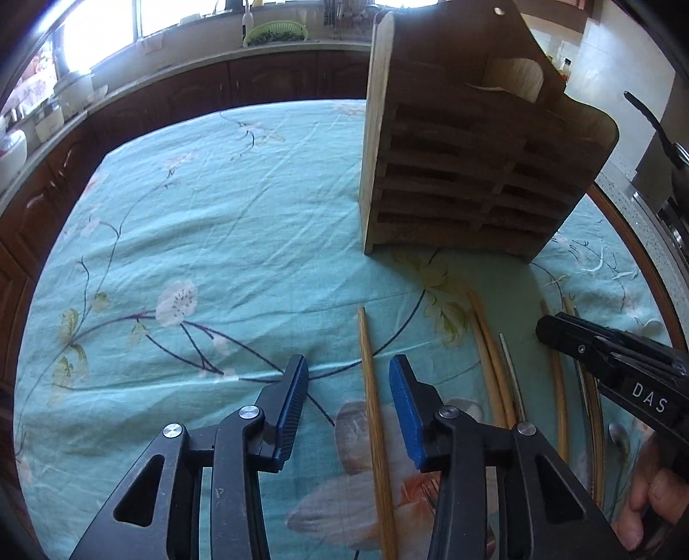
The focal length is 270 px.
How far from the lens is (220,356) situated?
13.3 centimetres

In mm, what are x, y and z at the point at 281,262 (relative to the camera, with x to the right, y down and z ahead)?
(-43, -21, 170)

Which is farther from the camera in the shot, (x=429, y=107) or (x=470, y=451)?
(x=429, y=107)

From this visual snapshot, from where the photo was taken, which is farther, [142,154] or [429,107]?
[142,154]

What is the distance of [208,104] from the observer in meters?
0.813

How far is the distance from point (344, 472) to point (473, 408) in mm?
78

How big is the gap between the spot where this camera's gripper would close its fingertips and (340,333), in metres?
0.022

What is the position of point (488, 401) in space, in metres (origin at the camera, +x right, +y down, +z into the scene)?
(0.082, 0.062, 0.131)

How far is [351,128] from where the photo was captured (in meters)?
0.285

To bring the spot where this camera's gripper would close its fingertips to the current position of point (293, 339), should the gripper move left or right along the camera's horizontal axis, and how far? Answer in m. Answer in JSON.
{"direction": "left", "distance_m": 0.029}

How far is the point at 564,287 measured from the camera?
18.5 cm

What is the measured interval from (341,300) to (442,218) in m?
0.081

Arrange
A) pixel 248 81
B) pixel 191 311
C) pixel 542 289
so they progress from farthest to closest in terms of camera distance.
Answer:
pixel 248 81 > pixel 542 289 > pixel 191 311

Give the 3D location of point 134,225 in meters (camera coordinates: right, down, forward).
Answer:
(-0.196, -0.063, 0.181)

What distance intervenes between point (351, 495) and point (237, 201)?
8.63 inches

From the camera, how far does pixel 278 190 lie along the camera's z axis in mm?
209

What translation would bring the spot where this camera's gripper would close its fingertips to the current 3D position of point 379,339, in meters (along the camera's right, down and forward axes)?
(0.018, -0.010, 0.017)

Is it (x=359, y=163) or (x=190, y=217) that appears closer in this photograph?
(x=190, y=217)

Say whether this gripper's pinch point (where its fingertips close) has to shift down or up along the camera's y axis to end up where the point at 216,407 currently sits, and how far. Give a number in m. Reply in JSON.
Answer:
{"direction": "down", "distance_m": 0.024}

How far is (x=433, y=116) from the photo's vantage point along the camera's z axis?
0.098 metres

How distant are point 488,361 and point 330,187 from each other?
181 mm

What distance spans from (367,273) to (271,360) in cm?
8.0

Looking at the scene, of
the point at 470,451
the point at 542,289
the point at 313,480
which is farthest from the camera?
the point at 542,289

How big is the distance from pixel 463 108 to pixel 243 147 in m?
0.243

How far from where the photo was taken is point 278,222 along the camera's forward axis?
0.618 ft

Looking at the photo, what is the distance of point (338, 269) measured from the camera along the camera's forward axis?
17.1 centimetres

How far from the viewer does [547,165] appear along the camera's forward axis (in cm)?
11.1
